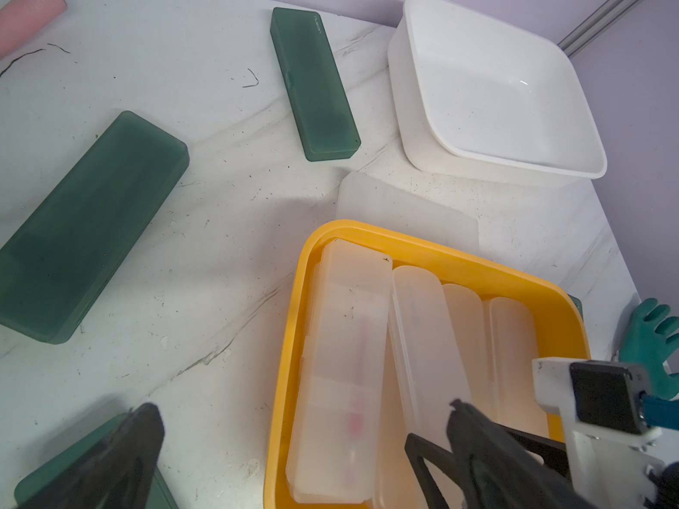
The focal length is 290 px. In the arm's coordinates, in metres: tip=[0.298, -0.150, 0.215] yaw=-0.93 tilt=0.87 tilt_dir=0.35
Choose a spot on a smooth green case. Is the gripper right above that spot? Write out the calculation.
Smooth green case: at (42, 474)
Spot straight below the gripper: (242, 387)
Error right in the image: about -0.132 m
Error up in the image: about -0.046 m
Image right, in the arm's axes = (cos(yaw), sin(yaw)) = (cos(-0.93), sin(-0.93)) = (0.598, -0.802)
Image up, in the arm's axes = (-sin(yaw), cos(yaw)) = (0.802, 0.598)
Move = error right * image right + error up * image up = -0.132 * (0.598, -0.802) + (-0.046) * (0.802, 0.598) = (-0.116, 0.078) m
Goal = tip + move = (0.298, -0.150) + (-0.116, 0.078) = (0.182, -0.072) m
Distance to move = sqrt((-0.116)^2 + 0.078^2) = 0.140 m
Lined up (within 0.02 m)? 0.140 >= 0.02, so no
